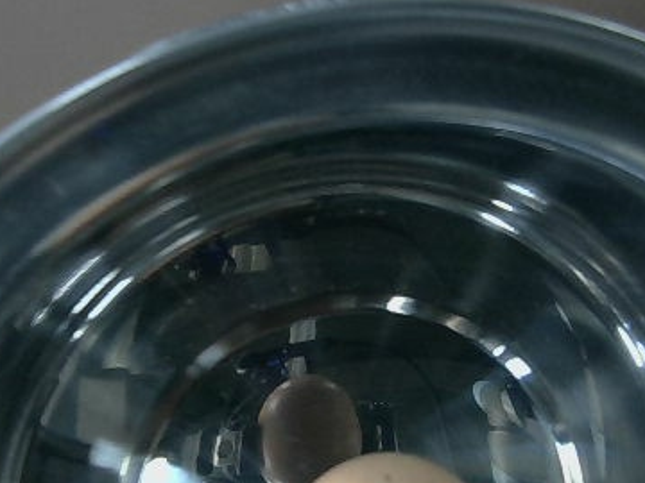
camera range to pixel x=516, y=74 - 163 mm
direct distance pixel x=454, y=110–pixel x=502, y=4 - 22 mm
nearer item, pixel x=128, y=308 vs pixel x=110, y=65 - pixel x=128, y=308
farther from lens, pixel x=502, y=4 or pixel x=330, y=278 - pixel x=330, y=278
